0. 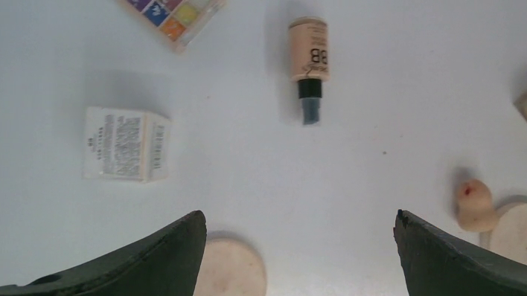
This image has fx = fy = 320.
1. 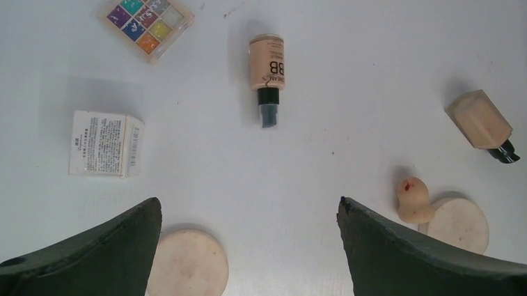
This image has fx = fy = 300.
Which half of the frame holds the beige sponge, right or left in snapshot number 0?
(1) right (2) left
(1) right
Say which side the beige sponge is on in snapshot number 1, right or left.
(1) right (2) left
(1) right
